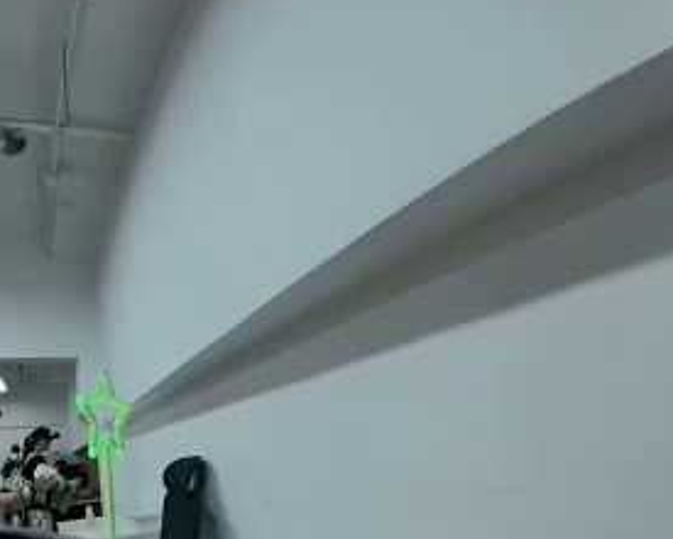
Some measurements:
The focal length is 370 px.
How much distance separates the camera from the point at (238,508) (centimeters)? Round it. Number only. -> 108
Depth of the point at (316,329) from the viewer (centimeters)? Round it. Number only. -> 95
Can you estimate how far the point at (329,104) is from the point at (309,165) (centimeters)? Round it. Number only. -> 13
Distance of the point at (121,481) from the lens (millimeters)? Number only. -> 2318
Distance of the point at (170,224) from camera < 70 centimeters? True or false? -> False.
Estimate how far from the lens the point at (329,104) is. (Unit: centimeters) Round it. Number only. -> 78
